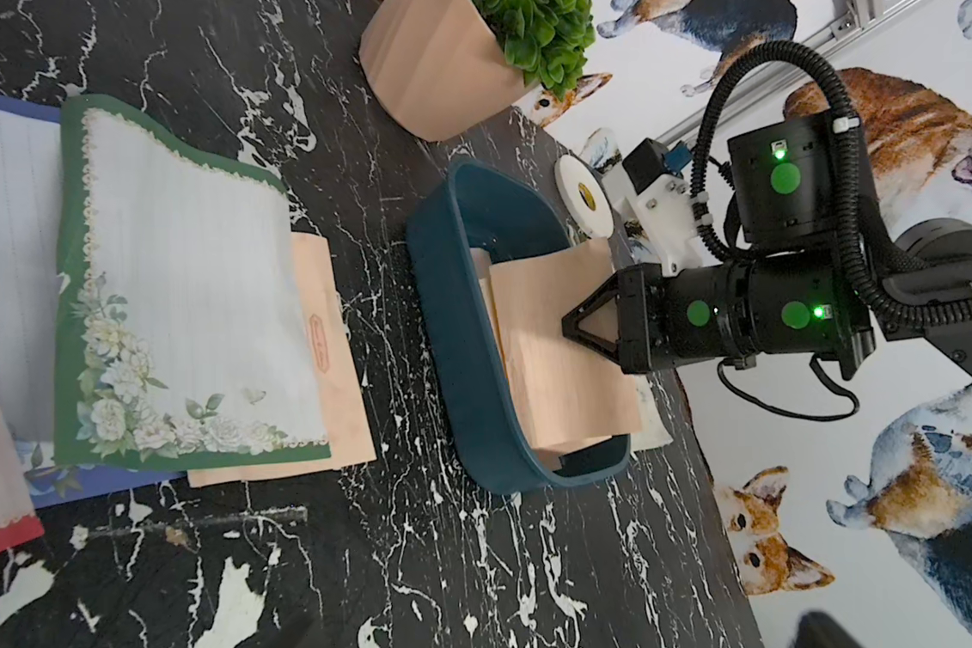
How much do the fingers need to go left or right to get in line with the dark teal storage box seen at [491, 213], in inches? 2.4 inches to the left, more or less.
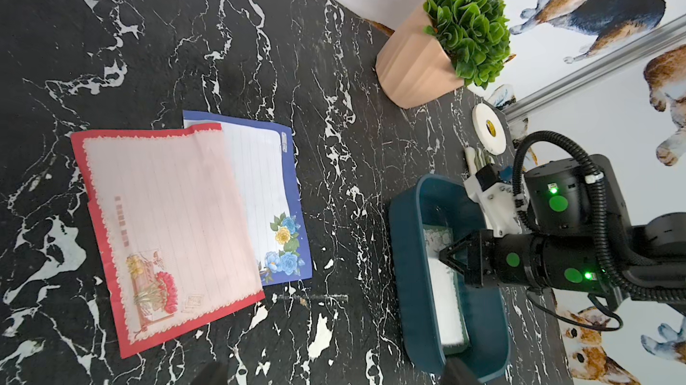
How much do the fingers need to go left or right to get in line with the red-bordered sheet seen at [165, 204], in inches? 5.7 inches to the left, more or less.
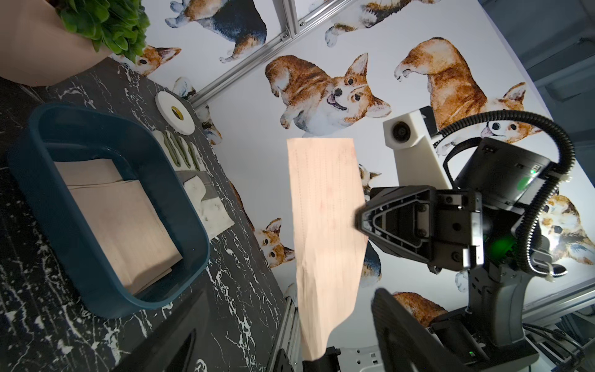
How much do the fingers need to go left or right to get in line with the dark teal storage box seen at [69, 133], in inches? 11.0 inches to the left, more or less.
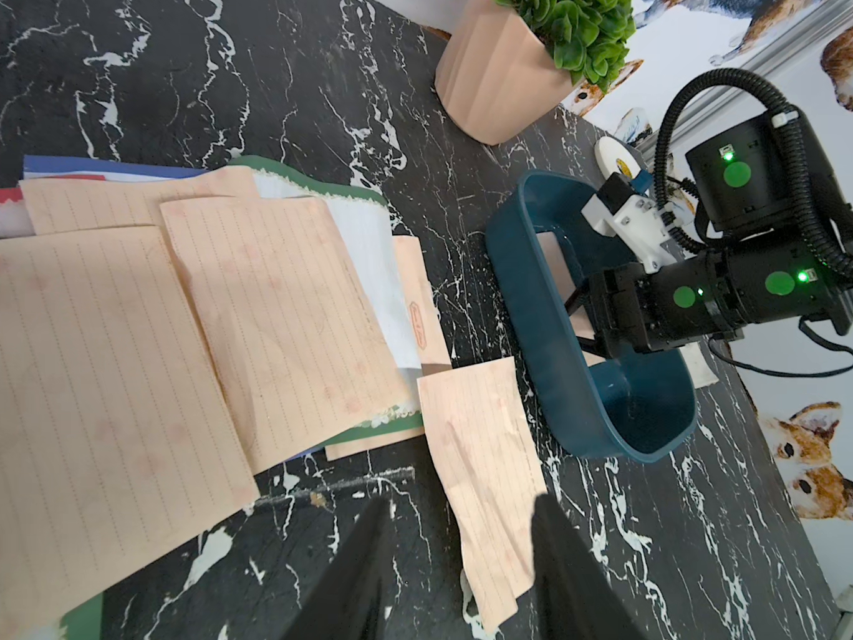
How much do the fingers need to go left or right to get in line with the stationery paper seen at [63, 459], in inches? 6.1 inches to the left, more or less.
